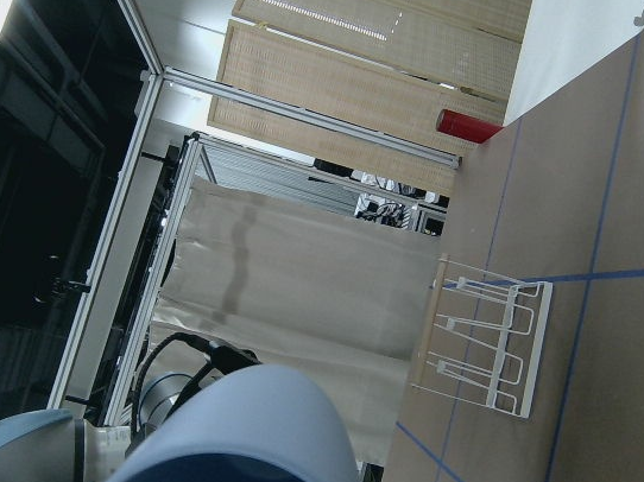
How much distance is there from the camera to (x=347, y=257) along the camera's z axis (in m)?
2.196

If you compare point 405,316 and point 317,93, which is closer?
point 317,93

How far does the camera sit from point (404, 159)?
2147 millimetres

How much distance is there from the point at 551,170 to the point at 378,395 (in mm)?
1296

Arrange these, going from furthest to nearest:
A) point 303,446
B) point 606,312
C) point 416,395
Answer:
point 416,395 > point 606,312 > point 303,446

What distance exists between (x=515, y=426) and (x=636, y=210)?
1.305 feet

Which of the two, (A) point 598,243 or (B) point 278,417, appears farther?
(A) point 598,243

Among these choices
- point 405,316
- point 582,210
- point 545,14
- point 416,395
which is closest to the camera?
point 582,210

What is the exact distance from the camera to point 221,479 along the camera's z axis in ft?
0.611

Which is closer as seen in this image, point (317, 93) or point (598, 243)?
point (598, 243)

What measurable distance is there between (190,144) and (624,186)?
5.763 ft

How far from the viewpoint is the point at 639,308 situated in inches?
27.17

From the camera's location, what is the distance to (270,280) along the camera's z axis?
7.089 feet

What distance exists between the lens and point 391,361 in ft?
6.970

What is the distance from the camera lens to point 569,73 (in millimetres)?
1306

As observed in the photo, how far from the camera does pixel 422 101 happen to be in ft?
6.769

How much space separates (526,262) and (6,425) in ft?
3.000

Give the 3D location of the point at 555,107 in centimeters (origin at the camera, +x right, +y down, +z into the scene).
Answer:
(46.7, -26.7, 110.5)

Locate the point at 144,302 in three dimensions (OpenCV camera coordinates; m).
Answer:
(-0.682, 0.235, 2.097)

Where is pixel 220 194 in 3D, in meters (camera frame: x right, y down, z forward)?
(-0.407, -0.188, 2.197)

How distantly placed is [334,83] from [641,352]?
5.204 ft

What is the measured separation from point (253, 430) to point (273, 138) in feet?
6.634

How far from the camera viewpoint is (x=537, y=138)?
3.762 feet
